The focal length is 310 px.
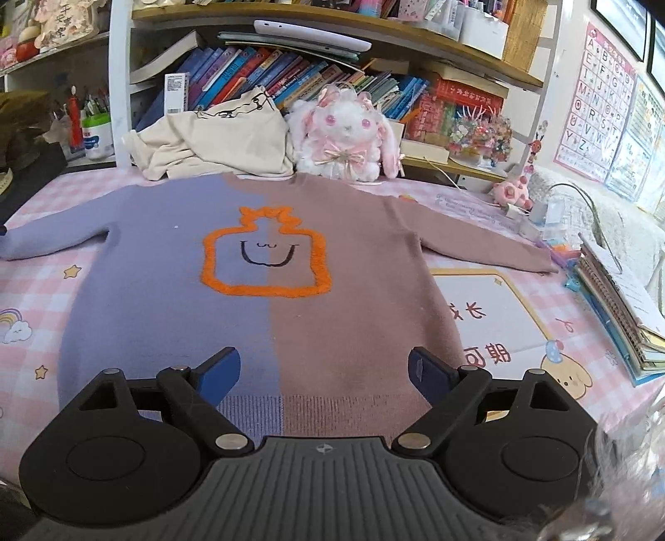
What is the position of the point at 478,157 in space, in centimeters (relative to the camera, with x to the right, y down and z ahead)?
(39.5, -30.3, 67.0)

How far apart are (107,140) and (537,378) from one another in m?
0.79

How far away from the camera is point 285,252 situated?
347mm

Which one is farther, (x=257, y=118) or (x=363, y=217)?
(x=257, y=118)

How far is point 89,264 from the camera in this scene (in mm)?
295

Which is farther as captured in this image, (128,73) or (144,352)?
(128,73)

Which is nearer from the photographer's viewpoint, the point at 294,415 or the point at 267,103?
the point at 294,415

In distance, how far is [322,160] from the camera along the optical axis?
0.53 metres

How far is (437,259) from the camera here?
39.9cm

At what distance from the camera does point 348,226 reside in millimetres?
413

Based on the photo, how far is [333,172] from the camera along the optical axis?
0.54 meters

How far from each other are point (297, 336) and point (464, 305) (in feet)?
0.66

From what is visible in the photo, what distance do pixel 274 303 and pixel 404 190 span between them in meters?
0.40

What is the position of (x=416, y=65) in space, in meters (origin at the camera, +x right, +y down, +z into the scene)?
(0.233, -0.519, 0.607)

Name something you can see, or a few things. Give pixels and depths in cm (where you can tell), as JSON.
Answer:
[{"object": "white plush rabbit", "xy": [345, 134], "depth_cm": 49.4}, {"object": "cream garment", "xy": [215, 140], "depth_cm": 50.7}, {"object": "pink checked table", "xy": [34, 291]}]

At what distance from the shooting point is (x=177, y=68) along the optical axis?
499 mm

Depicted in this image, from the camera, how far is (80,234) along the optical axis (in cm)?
33.3

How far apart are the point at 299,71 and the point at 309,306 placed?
0.51 metres
